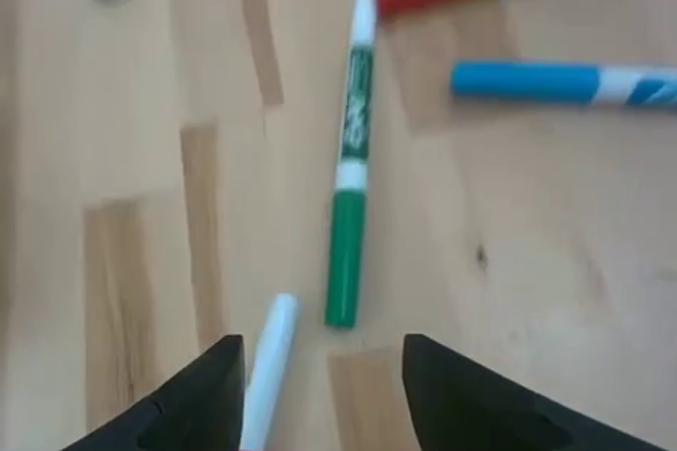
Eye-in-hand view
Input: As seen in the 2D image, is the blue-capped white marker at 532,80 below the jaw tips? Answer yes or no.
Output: No
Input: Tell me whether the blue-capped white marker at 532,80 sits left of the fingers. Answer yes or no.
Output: No
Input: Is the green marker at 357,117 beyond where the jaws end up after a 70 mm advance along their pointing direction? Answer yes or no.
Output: Yes
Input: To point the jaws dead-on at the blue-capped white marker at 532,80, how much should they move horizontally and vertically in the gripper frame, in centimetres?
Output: Right: 8 cm, up: 6 cm
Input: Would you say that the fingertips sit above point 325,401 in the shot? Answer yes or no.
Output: Yes
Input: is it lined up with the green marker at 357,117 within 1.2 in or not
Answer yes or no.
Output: No
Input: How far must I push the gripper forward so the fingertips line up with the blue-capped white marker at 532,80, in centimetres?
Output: ~8 cm
